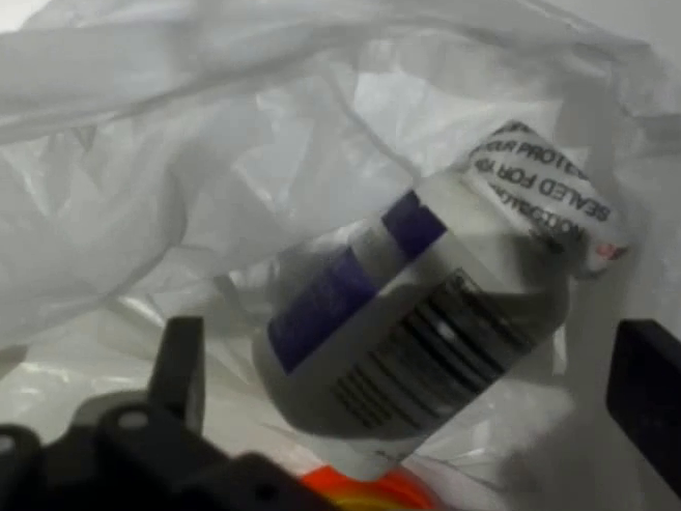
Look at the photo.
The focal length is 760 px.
Q1. Find the distance between the purple-labelled bottle near (x=409, y=308) and the surface at (x=537, y=25). No need to be exact.
A1. 7 centimetres

Q2. 30 centimetres — is the surface at (x=560, y=122) closer than that to the camera?
A2. Yes

Q3. How far is the purple-labelled bottle near (x=409, y=308) from where the picture was taken? No need to be exact.
A3. 15 centimetres

Q4. Of the surface at (x=220, y=491) and the surface at (x=145, y=288), which lies nearer to the camera?
A4. The surface at (x=220, y=491)

Q5. What's the depth of the surface at (x=10, y=224) in this frame? No need to be exact.
A5. 17 centimetres

Q6. Say the depth of the surface at (x=206, y=199). No need to be exact.
A6. 17 centimetres

